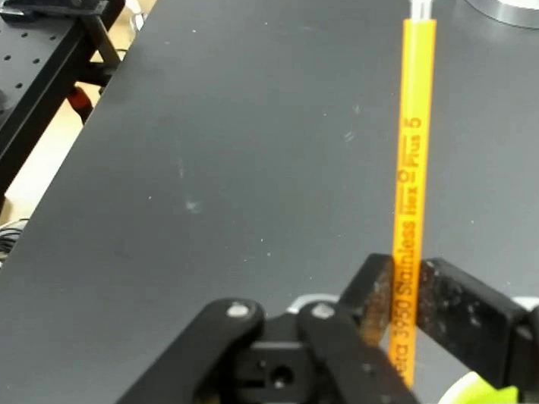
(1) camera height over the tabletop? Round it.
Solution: about 32 cm
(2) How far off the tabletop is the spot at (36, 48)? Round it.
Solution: about 2 cm
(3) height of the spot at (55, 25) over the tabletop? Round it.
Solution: about 2 cm
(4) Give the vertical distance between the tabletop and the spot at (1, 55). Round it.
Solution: about 2 cm
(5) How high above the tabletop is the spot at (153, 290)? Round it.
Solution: about 0 cm
